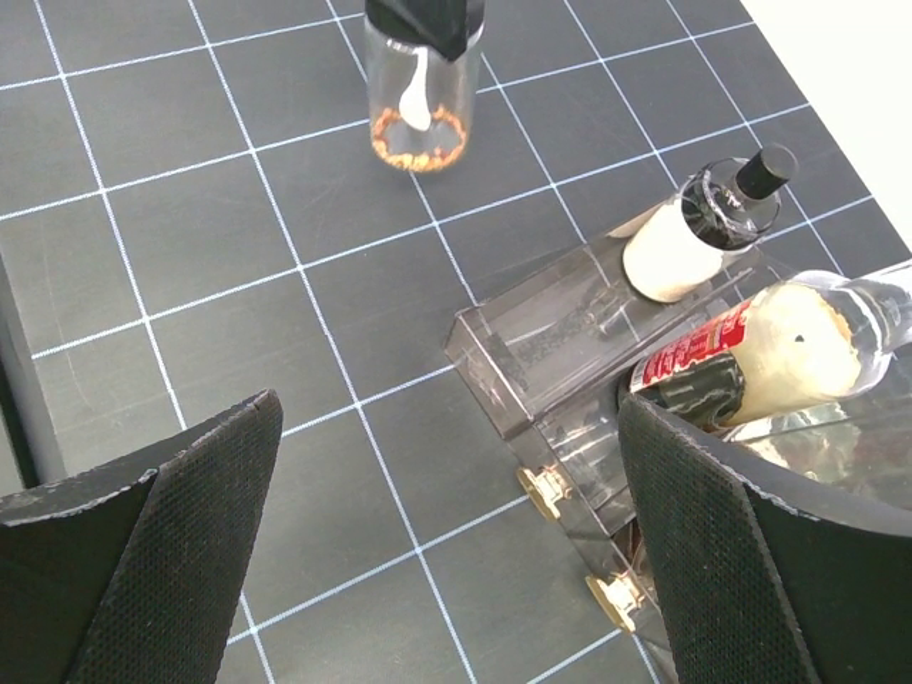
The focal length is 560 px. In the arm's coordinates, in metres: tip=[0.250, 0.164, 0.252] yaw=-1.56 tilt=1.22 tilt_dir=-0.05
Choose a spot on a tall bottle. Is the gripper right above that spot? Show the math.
Tall bottle: pixel (812, 341)
Spot straight below the gripper: (384, 486)
Offset right in the picture: about 0.181 m
Offset up in the picture: about 0.054 m
Picture right, in the arm's axes = (cos(yaw), sin(yaw)) = (cos(-1.56), sin(-1.56)) = (0.011, -1.000)
Picture up, in the arm's axes = (-sin(yaw), cos(yaw)) = (1.000, 0.011)
Move = offset right * picture right + offset up * picture up = 0.181 * (0.011, -1.000) + 0.054 * (1.000, 0.011) = (0.056, -0.180) m
New position = tip + move = (0.250, 0.164) + (0.056, -0.180) = (0.306, -0.016) m
Length of the move = sqrt(0.056^2 + (-0.180)^2) = 0.189 m
Lined up (within 0.02 m)? 0.189 >= 0.02, so no
